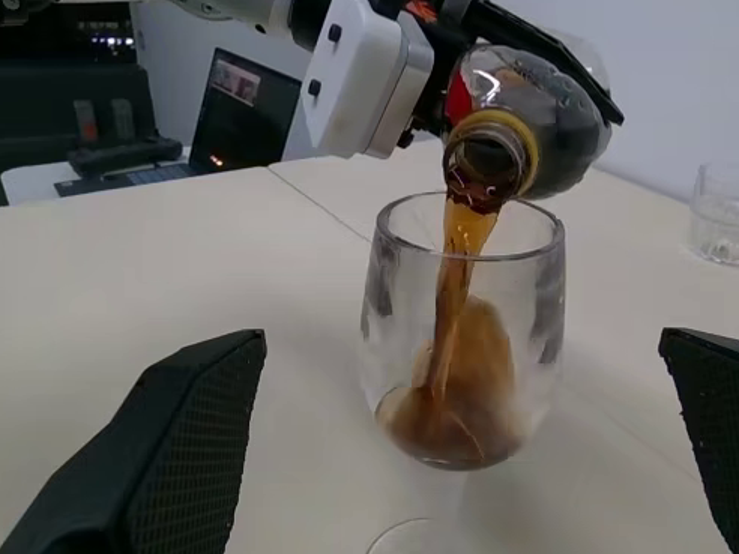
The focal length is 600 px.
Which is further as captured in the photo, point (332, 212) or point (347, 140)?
point (332, 212)

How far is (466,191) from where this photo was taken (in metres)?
0.182

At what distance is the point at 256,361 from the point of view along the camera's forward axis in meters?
0.098

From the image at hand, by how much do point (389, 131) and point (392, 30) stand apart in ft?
0.112

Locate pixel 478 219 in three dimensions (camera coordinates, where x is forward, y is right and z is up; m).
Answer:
(0.191, 0.035, 0.019)

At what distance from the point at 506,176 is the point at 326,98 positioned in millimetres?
68

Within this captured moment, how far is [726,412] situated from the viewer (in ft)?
0.266

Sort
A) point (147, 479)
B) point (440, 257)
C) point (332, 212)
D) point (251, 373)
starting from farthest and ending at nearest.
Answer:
point (332, 212) → point (440, 257) → point (251, 373) → point (147, 479)

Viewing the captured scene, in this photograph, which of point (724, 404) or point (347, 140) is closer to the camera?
point (724, 404)

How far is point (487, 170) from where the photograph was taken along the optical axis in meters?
0.176

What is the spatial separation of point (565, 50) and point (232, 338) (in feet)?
0.647

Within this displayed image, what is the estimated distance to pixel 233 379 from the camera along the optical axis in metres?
0.087

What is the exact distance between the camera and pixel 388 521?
30.7 cm

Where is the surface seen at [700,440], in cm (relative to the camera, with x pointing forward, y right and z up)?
(8.9, 5.2, -2.6)

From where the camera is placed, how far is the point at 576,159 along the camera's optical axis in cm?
18.7

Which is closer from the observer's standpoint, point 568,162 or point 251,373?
point 251,373

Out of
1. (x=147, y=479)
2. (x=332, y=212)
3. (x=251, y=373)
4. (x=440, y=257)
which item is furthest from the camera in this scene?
(x=332, y=212)

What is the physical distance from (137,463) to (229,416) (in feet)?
0.077

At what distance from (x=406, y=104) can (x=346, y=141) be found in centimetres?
2.4

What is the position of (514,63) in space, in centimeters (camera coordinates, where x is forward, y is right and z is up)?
(18.2, 4.5, 6.6)

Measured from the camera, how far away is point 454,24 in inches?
8.71

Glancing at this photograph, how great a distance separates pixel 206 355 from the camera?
0.082m
